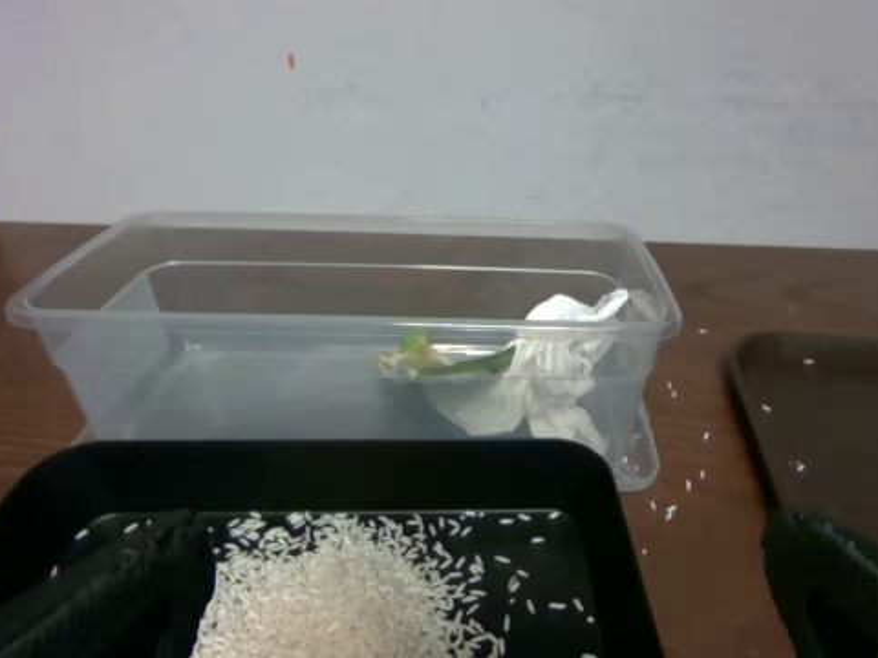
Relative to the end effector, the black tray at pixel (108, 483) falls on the left.
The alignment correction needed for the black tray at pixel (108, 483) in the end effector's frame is 18.6 centimetres to the left and 12.4 centimetres down.
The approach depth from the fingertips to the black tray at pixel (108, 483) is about 15.6 centimetres.
